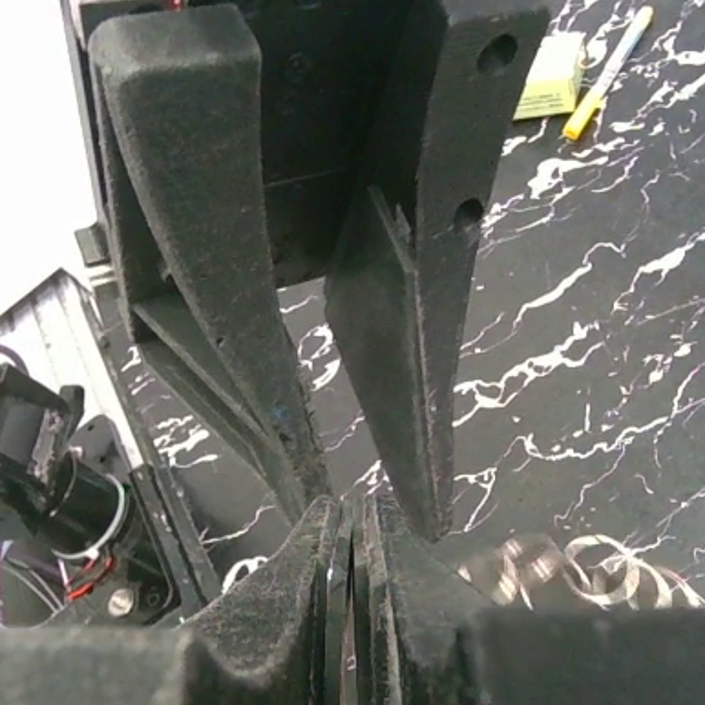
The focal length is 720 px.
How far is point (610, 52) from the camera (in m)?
0.566
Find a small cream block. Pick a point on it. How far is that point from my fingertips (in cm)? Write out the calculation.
Where the fingertips would meet: at (331, 497), depth: about 14.9 cm
Small cream block: at (557, 72), depth: about 52.4 cm
Forward = object depth - fingertip depth = 52.4 - 14.9 = 37.5 cm
Right of the fingertips: about 14.6 cm
Down from the fingertips: about -26.9 cm
Distance = sqrt(forward^2 + right^2 + down^2) = sqrt(37.5^2 + 14.6^2 + (-26.9)^2) = 48.4 cm
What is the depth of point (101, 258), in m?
0.173
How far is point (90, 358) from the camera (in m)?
0.638
